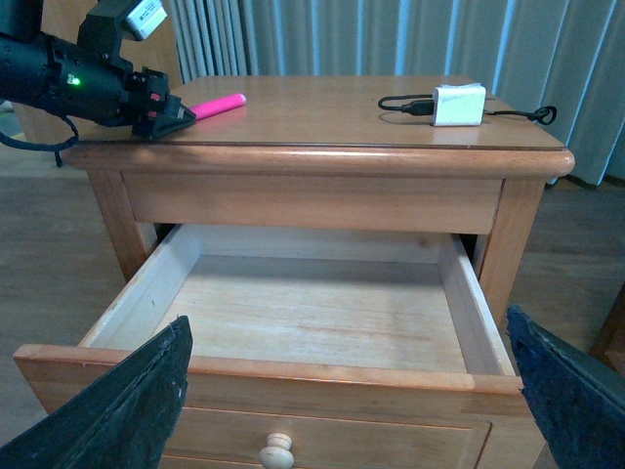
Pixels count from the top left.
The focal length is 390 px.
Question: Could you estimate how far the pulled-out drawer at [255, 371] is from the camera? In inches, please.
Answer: 10.1in

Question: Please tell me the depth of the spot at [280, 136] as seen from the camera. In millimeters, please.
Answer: 383mm

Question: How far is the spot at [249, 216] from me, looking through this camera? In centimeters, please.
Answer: 40.8cm

